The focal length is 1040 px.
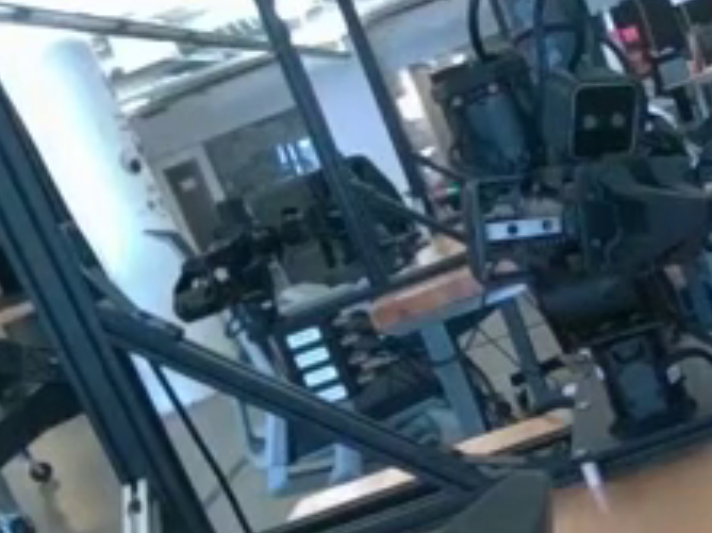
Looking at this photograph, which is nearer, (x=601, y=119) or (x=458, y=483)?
(x=601, y=119)

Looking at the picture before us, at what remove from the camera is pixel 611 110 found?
1.908ft

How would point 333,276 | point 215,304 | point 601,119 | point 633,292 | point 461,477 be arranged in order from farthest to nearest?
point 333,276 > point 215,304 > point 461,477 > point 633,292 > point 601,119

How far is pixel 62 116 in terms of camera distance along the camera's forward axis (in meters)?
4.878

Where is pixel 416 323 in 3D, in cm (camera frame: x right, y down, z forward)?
(12.3, 11.2, 204.7)

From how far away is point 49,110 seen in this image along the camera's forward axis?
191.49 inches

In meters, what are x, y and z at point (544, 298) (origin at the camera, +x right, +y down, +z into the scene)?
(0.128, 0.021, 0.698)

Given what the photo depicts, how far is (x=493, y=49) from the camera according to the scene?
2.114 feet

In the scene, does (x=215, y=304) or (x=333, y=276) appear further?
(x=333, y=276)

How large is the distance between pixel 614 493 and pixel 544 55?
291 mm

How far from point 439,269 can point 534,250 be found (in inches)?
63.54

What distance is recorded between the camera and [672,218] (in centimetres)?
52.4

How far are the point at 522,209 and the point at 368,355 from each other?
173.9 centimetres

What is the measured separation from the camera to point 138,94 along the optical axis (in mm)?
5141

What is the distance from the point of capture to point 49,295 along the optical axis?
780mm

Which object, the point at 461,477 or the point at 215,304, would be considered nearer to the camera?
the point at 461,477

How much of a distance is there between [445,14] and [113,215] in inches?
68.62

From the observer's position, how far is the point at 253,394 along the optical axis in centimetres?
77.4

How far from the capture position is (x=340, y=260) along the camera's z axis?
2.595 metres

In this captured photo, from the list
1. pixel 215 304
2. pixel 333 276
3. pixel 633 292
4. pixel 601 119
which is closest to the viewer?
pixel 601 119

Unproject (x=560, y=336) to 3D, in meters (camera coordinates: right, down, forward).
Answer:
(0.144, 0.049, 0.722)

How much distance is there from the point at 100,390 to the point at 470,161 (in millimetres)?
330

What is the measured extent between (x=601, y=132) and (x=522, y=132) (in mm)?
52
